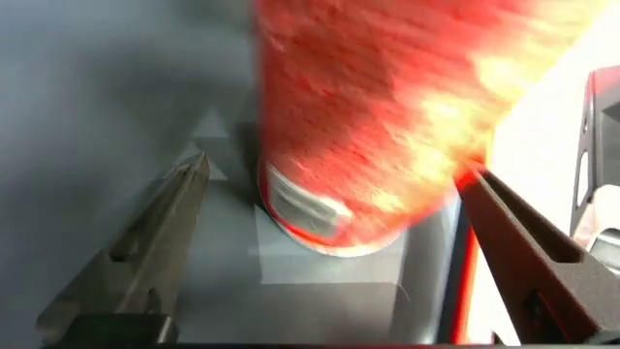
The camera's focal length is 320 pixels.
What's the distance from my viewpoint to pixel [567, 333], in centimetres? Just the number.
=> 6.9
What's the distance from my viewpoint to pixel [86, 179], in centimetres? Just the number.
=> 13.3
What's the distance from my viewpoint to pixel [209, 16], in centimetres? Just the number.
=> 18.2
What's the distance from my viewpoint to pixel [294, 290], in centimetres? Just the number.
=> 12.4
What's the distance from my viewpoint to pixel [74, 196], in centimetres? Just the number.
=> 13.0
What's the distance from my viewpoint to pixel [607, 191], in centimetres? Just the number.
=> 25.6
Tell me how far into the scene pixel [58, 234] sits, measured from the camera. Report lengths in centimetres. Just the number.
=> 12.4
Now find how far pixel [209, 16] is from pixel [567, 333]. Report lengths in centimetres. Just the number.
=> 20.5
